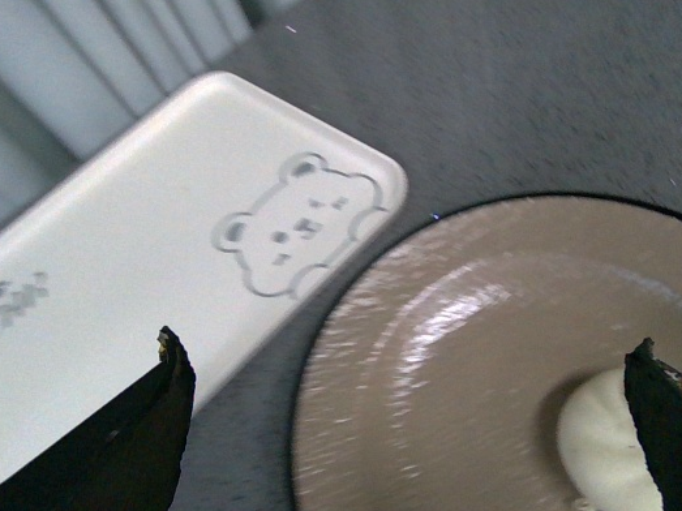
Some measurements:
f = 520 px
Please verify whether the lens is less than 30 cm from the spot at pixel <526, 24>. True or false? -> False.
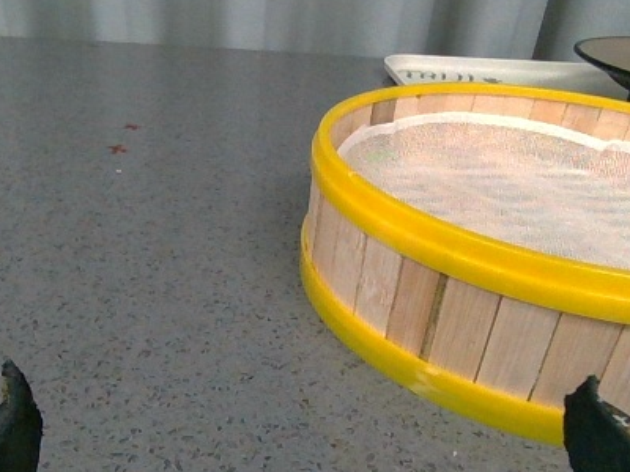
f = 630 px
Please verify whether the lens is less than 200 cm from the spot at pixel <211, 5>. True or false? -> True.
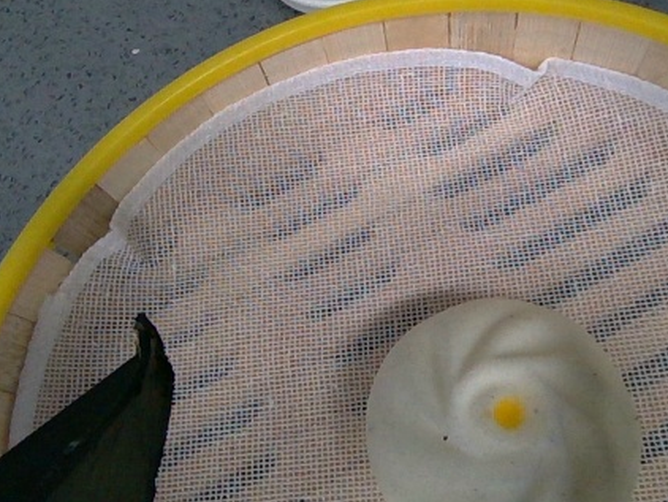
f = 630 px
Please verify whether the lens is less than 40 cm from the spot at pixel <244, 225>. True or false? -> True.
